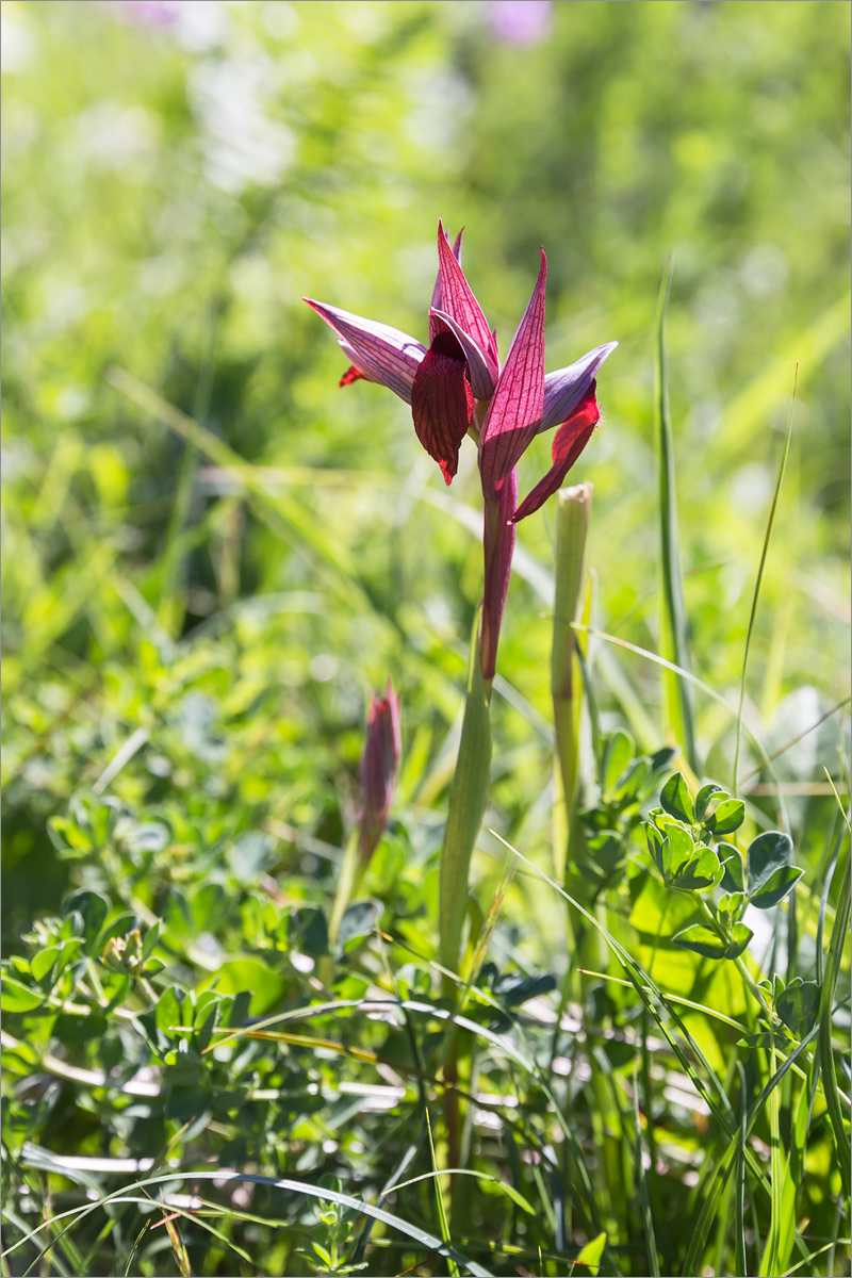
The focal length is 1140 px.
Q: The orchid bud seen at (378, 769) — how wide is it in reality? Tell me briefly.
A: Around 6 mm, I'd say.
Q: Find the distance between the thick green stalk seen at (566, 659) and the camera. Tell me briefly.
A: About 195 mm from the camera.
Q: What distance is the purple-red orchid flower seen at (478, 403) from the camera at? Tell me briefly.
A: About 174 mm from the camera.
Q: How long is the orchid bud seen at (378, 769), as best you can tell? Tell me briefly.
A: close to 34 mm
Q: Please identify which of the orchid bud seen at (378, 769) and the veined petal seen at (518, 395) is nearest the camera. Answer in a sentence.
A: The veined petal is nearer the lens.
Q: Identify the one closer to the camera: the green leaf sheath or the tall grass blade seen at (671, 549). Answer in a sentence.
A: It looks like the green leaf sheath is nearer.
